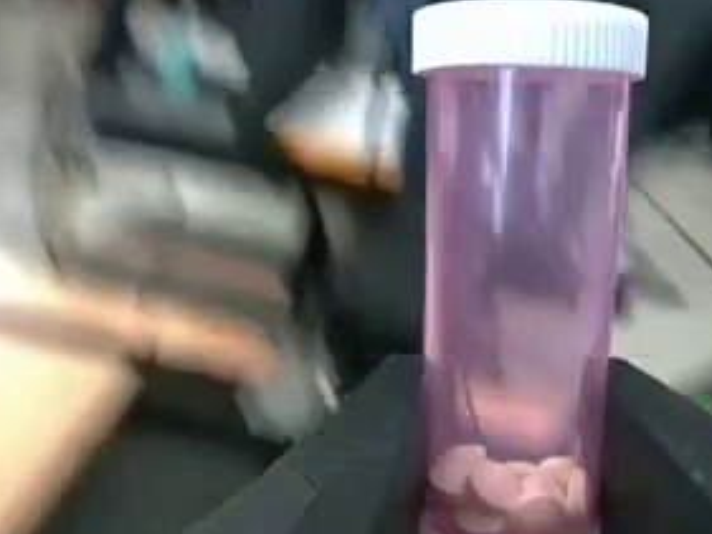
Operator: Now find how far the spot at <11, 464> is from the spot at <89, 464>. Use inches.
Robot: 3.5
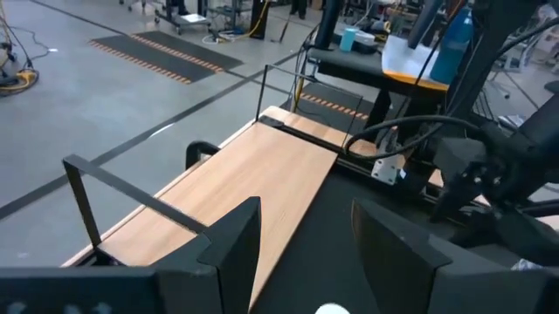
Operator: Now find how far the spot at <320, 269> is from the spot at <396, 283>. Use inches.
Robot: 14.6
